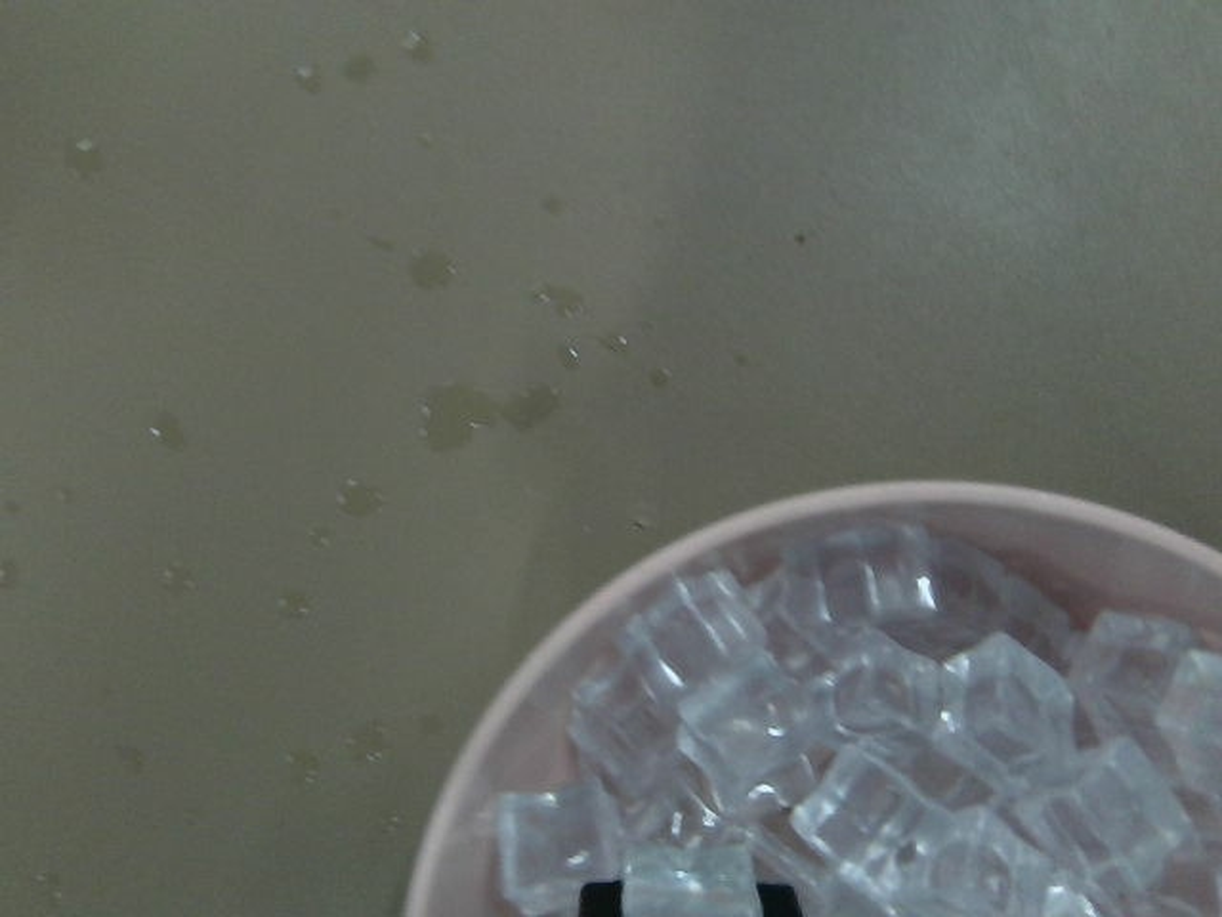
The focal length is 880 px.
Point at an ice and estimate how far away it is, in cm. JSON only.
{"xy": [558, 839], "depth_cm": 18.9}
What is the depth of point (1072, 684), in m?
0.188
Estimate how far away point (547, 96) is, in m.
0.271
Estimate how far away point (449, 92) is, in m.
0.275
